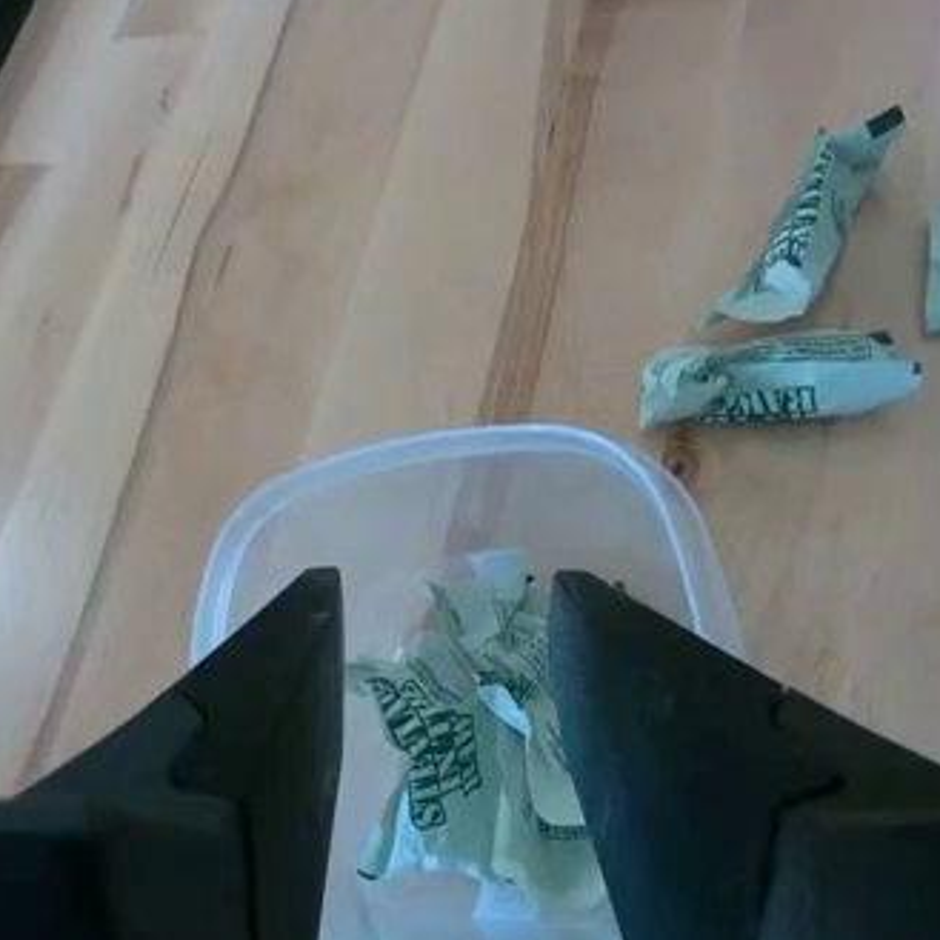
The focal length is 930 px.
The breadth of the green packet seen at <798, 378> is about 1.7 cm.
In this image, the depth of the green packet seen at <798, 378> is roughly 18.4 cm.
